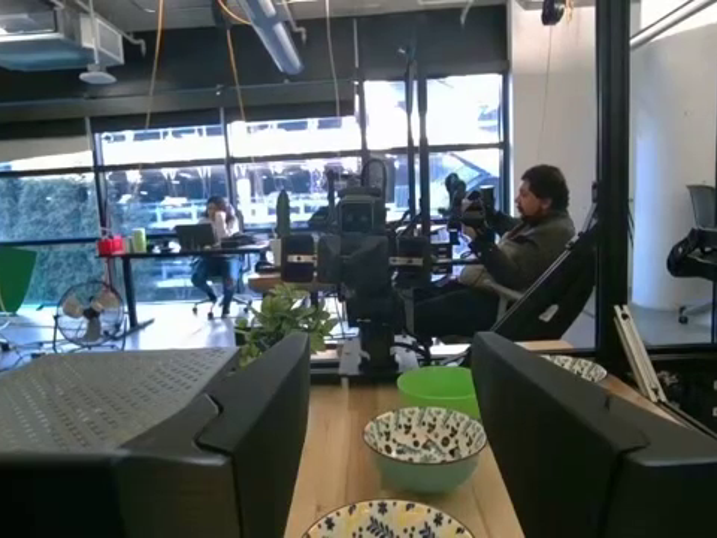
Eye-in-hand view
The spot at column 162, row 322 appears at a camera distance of 4.15 m.
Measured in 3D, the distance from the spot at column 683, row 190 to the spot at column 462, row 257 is 2.23 m.
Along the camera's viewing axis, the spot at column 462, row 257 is 2.44 m out.
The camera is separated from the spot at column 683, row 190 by 3.56 m.
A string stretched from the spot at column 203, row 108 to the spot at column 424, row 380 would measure 3.89 m.
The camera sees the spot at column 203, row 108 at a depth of 4.00 m.
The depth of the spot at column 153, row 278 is 4.11 m.
